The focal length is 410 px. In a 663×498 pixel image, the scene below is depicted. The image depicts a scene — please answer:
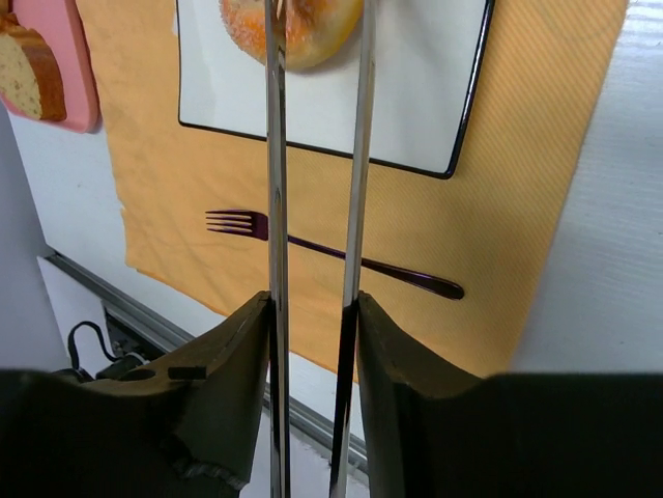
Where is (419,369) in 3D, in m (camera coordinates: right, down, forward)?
(0.017, 0.022, 0.079)

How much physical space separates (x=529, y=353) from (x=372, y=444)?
0.601 feet

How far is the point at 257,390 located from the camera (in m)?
0.117

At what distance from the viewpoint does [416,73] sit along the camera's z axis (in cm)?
20.5

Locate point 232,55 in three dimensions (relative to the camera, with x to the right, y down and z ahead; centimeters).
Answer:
(-6.6, -13.3, 26.8)

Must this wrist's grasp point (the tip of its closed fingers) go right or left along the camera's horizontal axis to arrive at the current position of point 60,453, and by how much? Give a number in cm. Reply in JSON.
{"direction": "left", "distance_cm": 2.0}

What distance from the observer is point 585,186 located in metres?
0.193

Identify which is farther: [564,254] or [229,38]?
[229,38]

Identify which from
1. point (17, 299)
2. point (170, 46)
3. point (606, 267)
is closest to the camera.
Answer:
point (606, 267)

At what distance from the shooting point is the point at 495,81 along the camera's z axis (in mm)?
196

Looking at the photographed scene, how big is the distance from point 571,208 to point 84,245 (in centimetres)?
58.1

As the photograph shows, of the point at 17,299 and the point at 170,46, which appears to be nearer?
the point at 170,46

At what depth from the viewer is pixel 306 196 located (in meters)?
0.291

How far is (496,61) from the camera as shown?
0.632 ft

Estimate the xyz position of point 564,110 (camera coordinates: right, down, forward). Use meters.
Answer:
(0.107, -0.067, 0.185)

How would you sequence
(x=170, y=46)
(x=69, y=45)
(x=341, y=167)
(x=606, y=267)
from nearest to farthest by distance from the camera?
(x=606, y=267) → (x=341, y=167) → (x=170, y=46) → (x=69, y=45)

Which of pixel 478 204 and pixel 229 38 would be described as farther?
pixel 229 38

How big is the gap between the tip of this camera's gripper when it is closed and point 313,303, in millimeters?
181

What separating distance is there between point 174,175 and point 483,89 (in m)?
0.278

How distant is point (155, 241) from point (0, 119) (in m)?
0.352

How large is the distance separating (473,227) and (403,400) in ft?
0.627

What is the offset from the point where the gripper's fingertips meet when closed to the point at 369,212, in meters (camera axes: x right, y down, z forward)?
(0.031, -0.045, 0.117)

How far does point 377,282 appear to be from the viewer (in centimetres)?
28.4

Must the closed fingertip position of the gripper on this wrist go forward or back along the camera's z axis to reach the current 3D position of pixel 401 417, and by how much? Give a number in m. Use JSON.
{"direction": "back", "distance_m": 0.092}

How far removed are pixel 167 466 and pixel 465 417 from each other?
4.6 cm

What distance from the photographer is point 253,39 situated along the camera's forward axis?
0.715ft

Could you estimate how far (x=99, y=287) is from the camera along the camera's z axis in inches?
22.62
